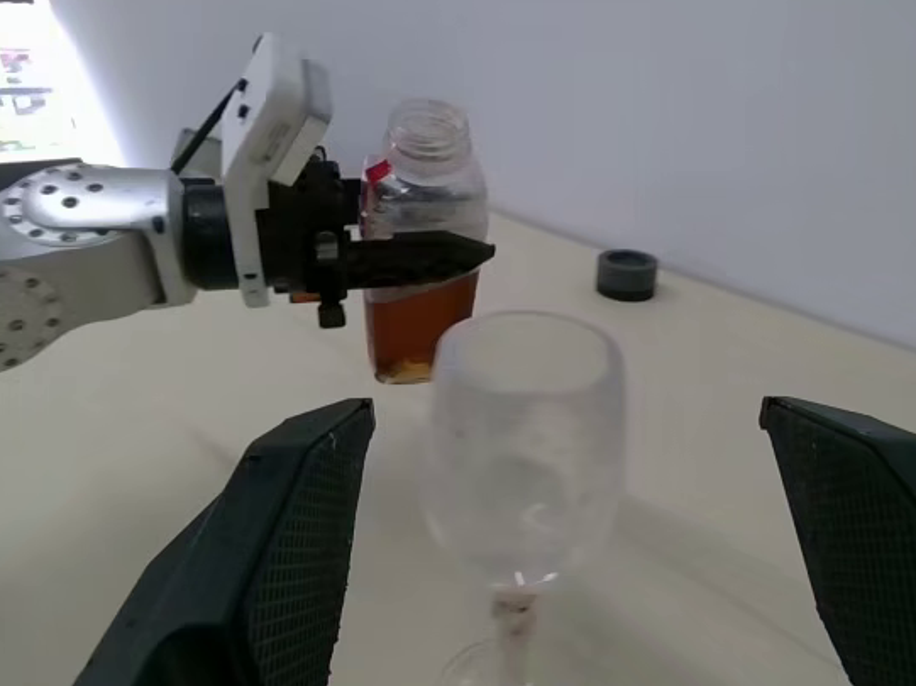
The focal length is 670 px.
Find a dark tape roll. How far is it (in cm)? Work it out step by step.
Pixel: (627, 273)
Endpoints: (596, 275), (657, 275)
Span in pixels = 657 − 596 = 61 px
True span ≈ 6.2 cm
Distance = focal length × true span ÷ span in pixels = 670 × 6.2 ÷ 61 = 68.1 cm
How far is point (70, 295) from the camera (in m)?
0.29
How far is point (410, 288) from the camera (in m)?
0.33
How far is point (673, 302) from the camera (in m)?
0.68
